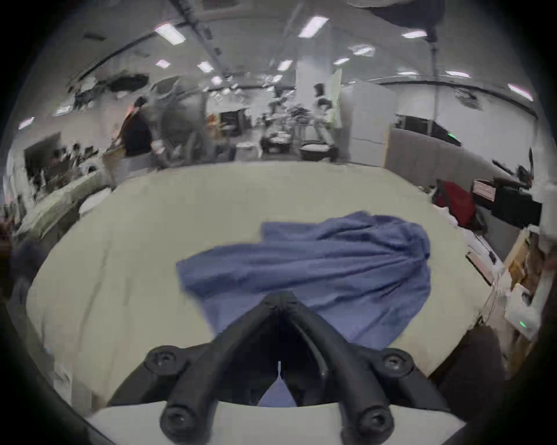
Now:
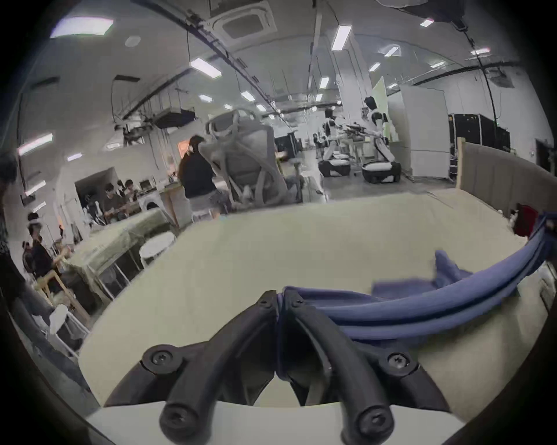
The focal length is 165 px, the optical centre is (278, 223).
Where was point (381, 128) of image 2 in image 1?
[324, 113]
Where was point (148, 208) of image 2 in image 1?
[89, 172]
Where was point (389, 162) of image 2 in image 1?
[327, 145]
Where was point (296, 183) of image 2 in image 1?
[227, 150]
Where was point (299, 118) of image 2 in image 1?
[253, 96]
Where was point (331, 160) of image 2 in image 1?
[272, 137]
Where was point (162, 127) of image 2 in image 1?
[113, 90]
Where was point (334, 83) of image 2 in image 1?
[294, 67]
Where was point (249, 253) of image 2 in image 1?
[166, 193]
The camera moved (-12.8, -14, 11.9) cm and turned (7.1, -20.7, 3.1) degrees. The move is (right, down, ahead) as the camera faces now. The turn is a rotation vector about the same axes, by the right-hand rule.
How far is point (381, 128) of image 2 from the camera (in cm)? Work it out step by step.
Match in image 1: (324, 113)
Lens distortion: too large to triangulate
Depth: about 204.6 cm
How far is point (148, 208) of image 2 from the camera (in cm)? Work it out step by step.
Match in image 1: (89, 172)
Lens distortion: too large to triangulate
Depth: about 203.7 cm
